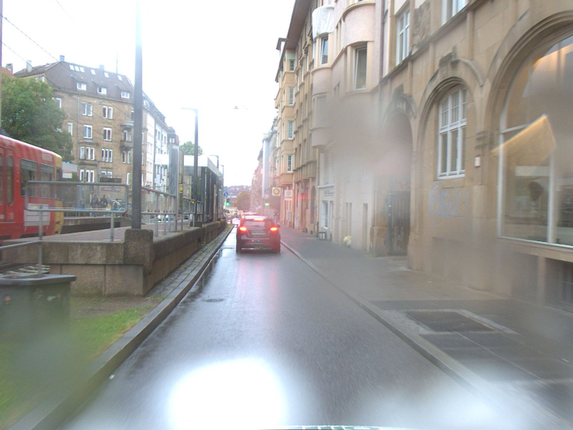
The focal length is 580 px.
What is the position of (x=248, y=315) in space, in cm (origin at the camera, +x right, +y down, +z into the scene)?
(-60, 151, 914)

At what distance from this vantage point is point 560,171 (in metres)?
9.15

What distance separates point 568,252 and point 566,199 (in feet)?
8.75

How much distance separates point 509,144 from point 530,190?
3.31 feet

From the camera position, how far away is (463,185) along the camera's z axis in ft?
41.2

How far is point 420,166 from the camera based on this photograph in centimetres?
1543

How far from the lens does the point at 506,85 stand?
35.0 feet

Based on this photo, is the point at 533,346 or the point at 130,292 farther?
the point at 130,292

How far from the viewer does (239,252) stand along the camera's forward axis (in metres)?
22.3

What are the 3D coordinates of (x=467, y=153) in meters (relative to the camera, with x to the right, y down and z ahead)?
(3.94, -1.28, 12.49)

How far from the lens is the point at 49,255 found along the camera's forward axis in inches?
368

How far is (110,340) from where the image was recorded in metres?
6.77

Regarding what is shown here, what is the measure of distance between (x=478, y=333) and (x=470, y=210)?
536 cm

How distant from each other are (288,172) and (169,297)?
48936mm

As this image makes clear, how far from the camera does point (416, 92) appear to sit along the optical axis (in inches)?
639

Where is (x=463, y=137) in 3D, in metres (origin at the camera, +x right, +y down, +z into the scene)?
(4.08, -1.69, 13.16)

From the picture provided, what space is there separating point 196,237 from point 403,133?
7.88 meters

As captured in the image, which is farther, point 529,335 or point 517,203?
point 517,203

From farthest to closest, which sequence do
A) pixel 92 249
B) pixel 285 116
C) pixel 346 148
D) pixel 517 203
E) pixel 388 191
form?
pixel 285 116 → pixel 346 148 → pixel 388 191 → pixel 517 203 → pixel 92 249

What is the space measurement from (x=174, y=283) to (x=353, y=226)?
14532 millimetres

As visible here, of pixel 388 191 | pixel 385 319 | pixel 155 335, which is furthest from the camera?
pixel 388 191

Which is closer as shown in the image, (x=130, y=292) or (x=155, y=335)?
(x=155, y=335)

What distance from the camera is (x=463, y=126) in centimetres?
1312
